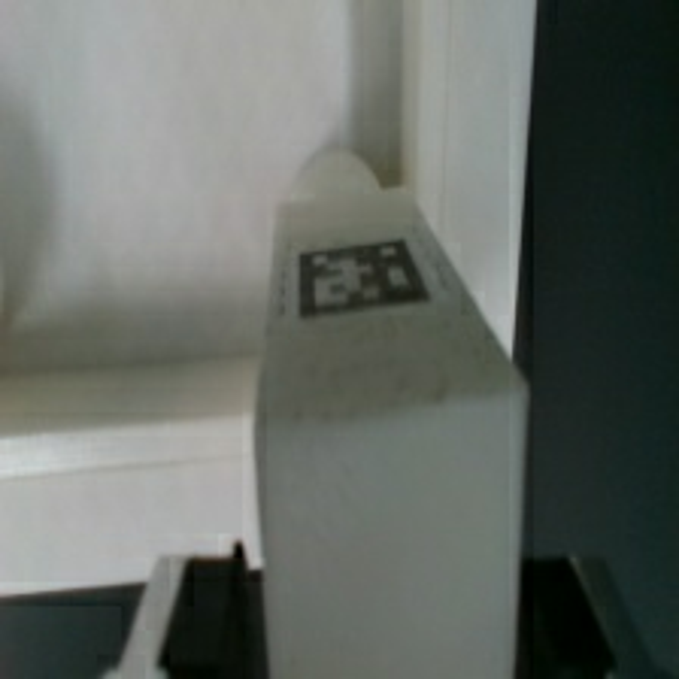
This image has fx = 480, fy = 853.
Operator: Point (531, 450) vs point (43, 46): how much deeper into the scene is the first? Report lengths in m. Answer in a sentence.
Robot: From the camera, point (531, 450) is more distant than point (43, 46) by 0.042 m.
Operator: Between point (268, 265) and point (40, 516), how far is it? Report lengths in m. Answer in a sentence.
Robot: As the crow flies, point (40, 516) to point (268, 265) is 0.071 m.
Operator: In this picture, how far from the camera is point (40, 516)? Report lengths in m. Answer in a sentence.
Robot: Point (40, 516) has a depth from the camera of 0.126 m.
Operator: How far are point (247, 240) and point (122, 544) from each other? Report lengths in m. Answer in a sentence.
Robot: The vector from point (247, 240) to point (122, 544) has a length of 0.058 m.
